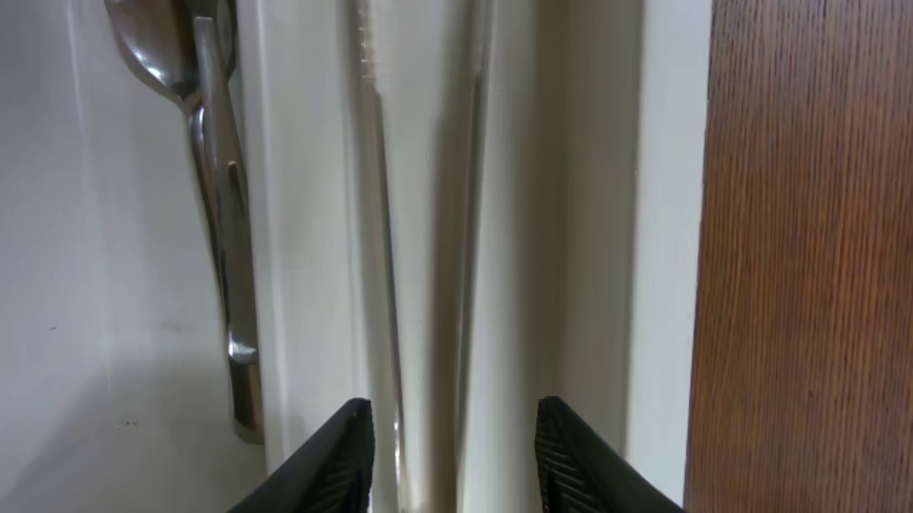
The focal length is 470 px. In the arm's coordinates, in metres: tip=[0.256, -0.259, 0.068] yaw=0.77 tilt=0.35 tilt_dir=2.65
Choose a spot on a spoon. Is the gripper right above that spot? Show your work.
Spoon: at (150, 22)
Where the gripper would land: (477, 325)
Gap right in the image ≈ -0.107 m
Gap up in the image ≈ 0.102 m
Image right, in the arm's axes = (cos(yaw), sin(yaw)) = (cos(0.77), sin(0.77)) = (0.718, 0.696)
Image up, in the arm's axes = (-sin(yaw), cos(yaw)) = (-0.696, 0.718)
Move = gap right · image right + gap up · image up = -0.107 · (0.718, 0.696) + 0.102 · (-0.696, 0.718) = (-0.148, -0.001) m
Goal = tip + move = (0.256, -0.259) + (-0.148, -0.001) = (0.108, -0.260) m
Distance to move = √((-0.148)² + (-0.001)²) = 0.148 m
Lined up (within 0.02 m)? 0.148 ≥ 0.02, so no
